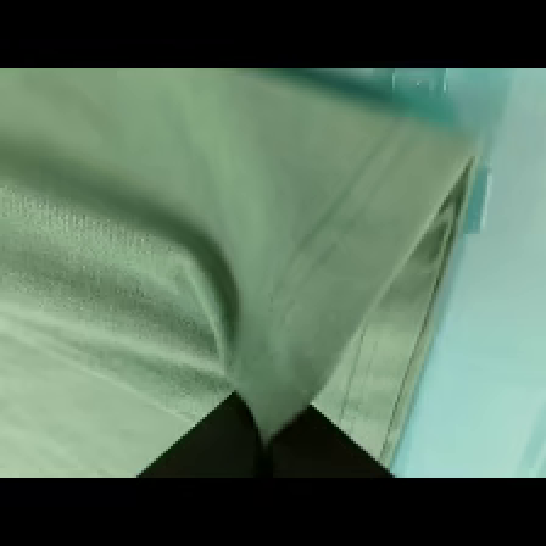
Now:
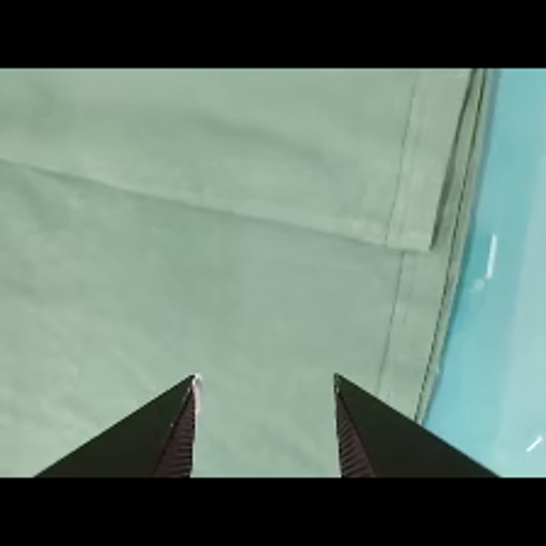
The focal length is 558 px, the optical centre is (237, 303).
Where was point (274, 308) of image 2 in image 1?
hidden
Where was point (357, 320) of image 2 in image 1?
hidden
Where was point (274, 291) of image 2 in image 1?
hidden
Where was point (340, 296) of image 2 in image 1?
hidden
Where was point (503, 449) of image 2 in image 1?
out of view
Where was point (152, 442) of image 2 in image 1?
on the gripper
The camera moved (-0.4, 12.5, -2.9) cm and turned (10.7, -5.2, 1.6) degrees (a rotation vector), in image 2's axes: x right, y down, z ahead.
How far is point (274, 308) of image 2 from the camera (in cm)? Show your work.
Match in image 1: hidden, so can't triangulate
Estimated depth: about 32.4 cm
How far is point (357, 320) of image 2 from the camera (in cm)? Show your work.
Match in image 1: hidden, so can't triangulate
Estimated depth: about 31.2 cm
